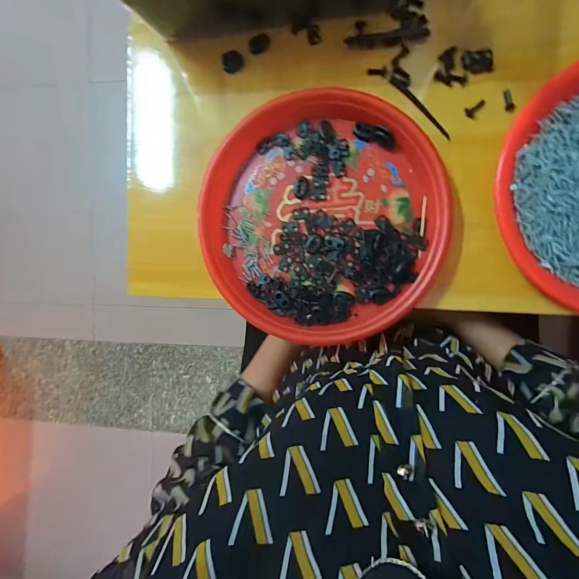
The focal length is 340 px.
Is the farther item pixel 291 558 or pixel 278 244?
pixel 278 244

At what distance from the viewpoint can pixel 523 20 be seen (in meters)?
0.305

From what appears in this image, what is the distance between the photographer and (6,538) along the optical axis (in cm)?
146.4

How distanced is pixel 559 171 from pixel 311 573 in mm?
350

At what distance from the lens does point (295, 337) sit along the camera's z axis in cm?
33.9

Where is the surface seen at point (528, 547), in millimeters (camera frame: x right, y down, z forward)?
(106, 114, 148)

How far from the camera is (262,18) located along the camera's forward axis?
0.349 meters

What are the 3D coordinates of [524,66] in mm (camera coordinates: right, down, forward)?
(219, -208, 309)

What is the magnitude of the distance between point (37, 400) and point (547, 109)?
127.4cm

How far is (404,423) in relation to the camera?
7.94 inches

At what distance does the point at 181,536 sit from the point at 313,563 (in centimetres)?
7.6

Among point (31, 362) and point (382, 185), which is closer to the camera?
point (382, 185)

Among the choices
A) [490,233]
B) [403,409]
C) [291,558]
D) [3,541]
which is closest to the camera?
[291,558]

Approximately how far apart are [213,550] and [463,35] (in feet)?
1.449

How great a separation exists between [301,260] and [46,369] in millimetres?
1018

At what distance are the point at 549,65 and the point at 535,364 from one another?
28.4cm

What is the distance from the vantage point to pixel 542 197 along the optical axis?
0.967ft

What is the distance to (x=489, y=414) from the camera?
19.1cm

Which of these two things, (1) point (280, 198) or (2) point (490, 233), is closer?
(2) point (490, 233)

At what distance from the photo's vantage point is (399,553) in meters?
0.155

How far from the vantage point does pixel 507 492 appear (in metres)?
0.170

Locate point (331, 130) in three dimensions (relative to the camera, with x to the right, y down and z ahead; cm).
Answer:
(4.2, -15.7, 33.4)

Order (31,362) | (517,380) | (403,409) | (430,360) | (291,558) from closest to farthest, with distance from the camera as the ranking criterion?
1. (291,558)
2. (403,409)
3. (430,360)
4. (517,380)
5. (31,362)
